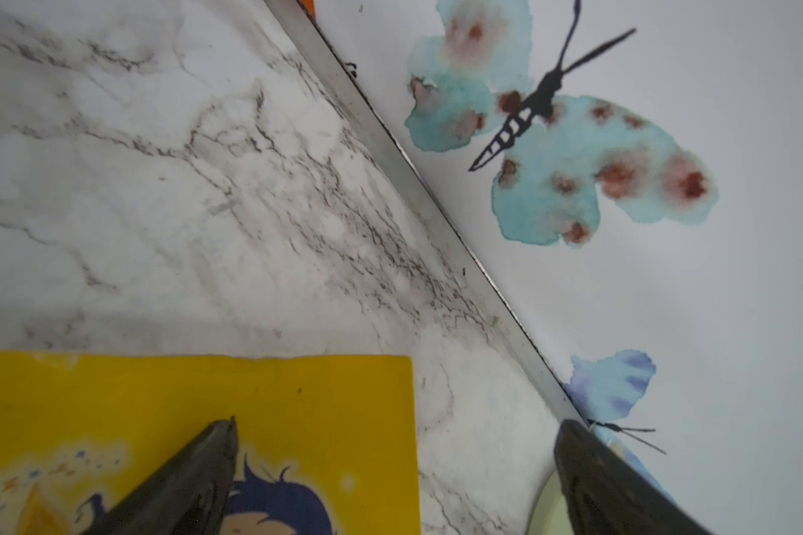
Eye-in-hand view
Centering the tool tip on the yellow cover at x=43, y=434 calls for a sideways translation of 8.7 cm to the left.
